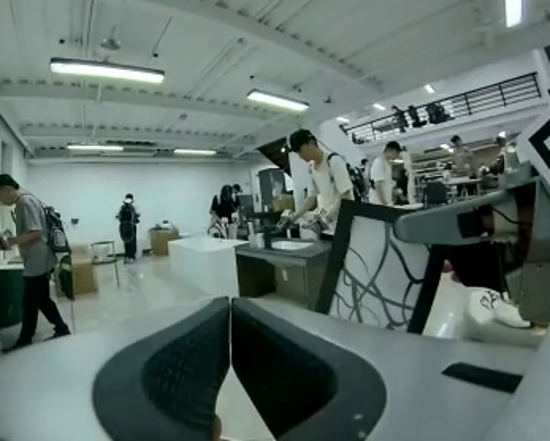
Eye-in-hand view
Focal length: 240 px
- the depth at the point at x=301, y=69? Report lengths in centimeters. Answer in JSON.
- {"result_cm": 302.8}
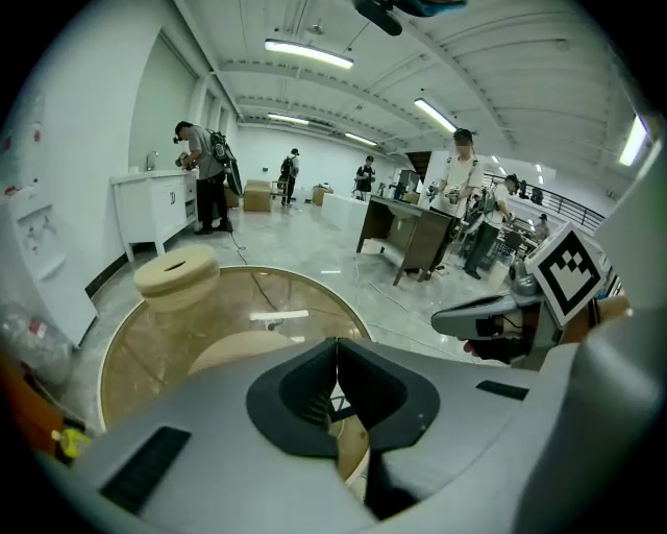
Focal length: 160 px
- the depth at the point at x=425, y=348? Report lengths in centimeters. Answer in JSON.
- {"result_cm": 90.2}
